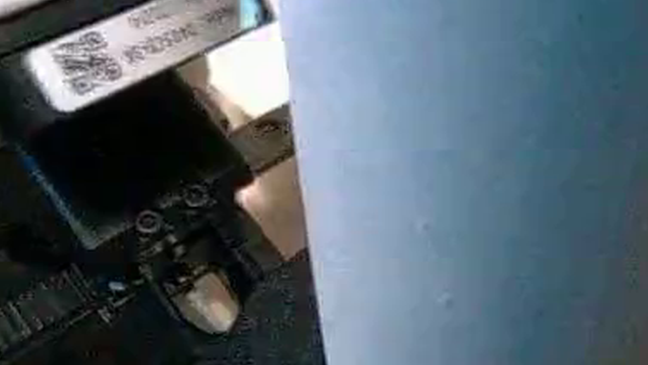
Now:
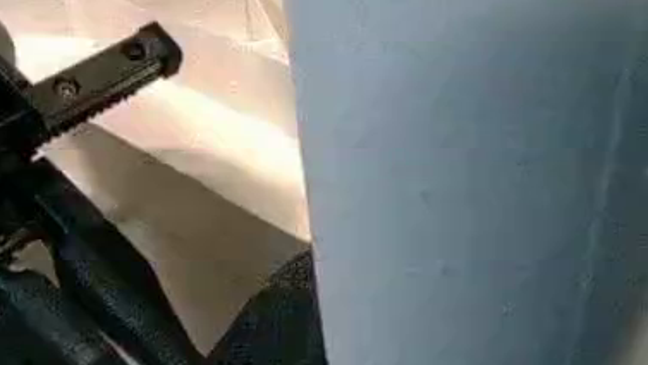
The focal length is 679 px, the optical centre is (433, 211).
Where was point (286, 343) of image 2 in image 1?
on the gripper
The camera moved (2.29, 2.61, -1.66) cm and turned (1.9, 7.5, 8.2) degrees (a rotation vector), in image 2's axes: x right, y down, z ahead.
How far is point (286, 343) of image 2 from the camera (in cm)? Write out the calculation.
Match in image 1: it moves with the camera, so can't triangulate
Depth by eye ≈ 7.3 cm
